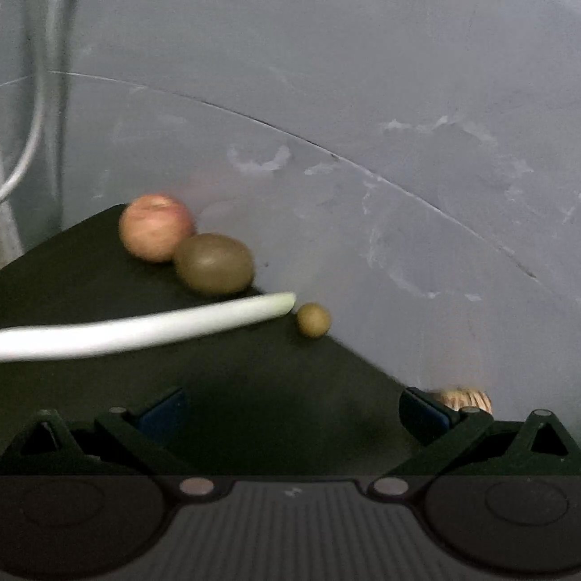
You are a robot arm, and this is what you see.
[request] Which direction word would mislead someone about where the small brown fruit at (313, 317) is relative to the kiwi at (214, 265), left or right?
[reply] Left
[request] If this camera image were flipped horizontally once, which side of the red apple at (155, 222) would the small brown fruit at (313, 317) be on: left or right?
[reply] Left
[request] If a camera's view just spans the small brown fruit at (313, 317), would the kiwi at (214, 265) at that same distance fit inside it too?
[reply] No
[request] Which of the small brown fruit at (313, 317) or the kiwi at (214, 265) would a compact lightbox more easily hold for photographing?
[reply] The small brown fruit
